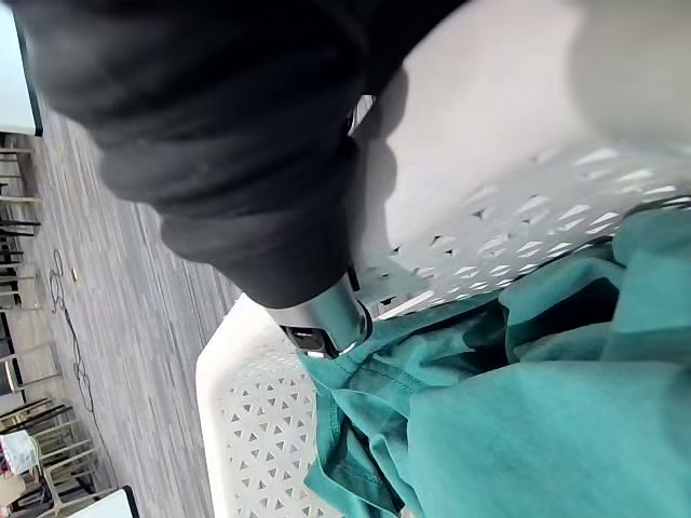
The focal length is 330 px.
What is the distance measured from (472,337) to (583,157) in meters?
0.095

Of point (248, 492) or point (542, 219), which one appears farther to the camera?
point (248, 492)

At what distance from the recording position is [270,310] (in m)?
0.086

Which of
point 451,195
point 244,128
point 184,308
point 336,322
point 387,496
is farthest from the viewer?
point 184,308

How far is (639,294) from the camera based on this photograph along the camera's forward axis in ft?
0.277

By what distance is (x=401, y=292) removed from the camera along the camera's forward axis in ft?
0.389

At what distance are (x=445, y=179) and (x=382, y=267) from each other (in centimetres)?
3.3

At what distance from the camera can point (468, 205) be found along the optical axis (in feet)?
0.238

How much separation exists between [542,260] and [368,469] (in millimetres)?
150

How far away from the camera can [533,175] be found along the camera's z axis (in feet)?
0.221

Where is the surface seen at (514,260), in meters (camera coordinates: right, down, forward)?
(0.061, -0.003, 0.113)

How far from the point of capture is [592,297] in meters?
0.119

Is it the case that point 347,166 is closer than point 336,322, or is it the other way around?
point 347,166

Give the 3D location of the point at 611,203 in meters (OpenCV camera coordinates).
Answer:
(0.072, -0.017, 0.085)

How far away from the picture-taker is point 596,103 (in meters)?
0.055

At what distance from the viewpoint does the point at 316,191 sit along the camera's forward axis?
0.198 feet

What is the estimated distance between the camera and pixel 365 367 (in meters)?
0.163

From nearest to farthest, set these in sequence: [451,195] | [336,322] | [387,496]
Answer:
[451,195] < [336,322] < [387,496]

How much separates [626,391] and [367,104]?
3.56 inches

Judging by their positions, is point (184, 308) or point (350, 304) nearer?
point (350, 304)

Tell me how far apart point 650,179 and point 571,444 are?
0.065 metres

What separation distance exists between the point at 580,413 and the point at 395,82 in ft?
0.289

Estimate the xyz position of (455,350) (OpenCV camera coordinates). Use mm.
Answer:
(52, 35, 143)
